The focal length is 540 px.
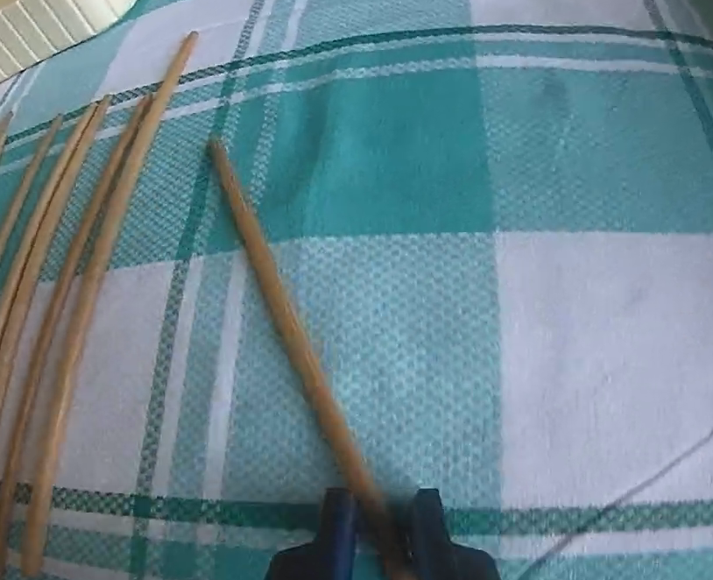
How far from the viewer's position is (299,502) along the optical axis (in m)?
0.128

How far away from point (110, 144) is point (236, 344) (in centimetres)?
12.3

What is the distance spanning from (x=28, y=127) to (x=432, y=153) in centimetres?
21.7

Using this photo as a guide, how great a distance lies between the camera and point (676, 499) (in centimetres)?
10.7

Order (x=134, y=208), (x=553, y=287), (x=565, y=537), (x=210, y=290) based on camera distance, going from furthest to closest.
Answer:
1. (x=134, y=208)
2. (x=210, y=290)
3. (x=553, y=287)
4. (x=565, y=537)

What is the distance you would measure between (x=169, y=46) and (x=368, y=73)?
11.3cm

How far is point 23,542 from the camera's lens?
0.138 metres

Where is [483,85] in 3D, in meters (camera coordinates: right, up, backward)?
(0.044, 0.073, -0.177)

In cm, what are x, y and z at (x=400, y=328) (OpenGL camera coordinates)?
(1.2, -1.0, -14.3)

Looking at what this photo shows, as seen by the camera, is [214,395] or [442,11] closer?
[214,395]

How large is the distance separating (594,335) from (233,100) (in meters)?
0.158

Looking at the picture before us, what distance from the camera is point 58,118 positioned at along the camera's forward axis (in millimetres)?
231

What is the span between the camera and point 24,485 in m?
0.148

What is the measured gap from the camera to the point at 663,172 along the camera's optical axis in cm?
14.8

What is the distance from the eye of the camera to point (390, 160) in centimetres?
17.0

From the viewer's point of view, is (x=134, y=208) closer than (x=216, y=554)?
No

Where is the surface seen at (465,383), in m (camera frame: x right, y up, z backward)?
(0.028, -0.023, -0.133)

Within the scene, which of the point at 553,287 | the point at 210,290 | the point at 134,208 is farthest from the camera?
the point at 134,208

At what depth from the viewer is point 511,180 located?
0.157 meters

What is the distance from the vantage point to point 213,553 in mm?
126

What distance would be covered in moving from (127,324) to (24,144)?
0.490 feet

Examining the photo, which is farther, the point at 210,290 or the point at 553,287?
the point at 210,290

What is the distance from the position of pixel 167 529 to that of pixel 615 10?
0.827 feet
